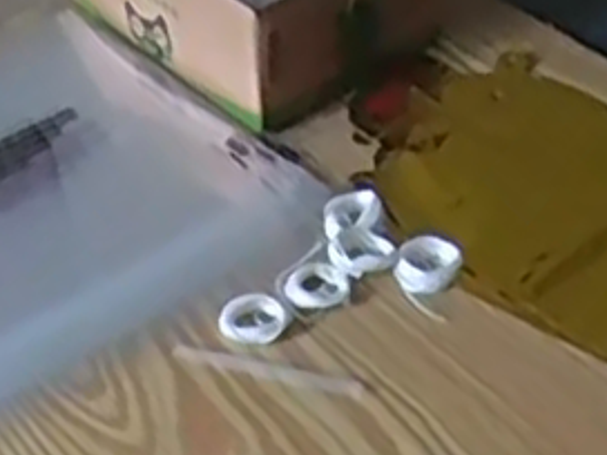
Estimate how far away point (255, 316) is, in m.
0.54
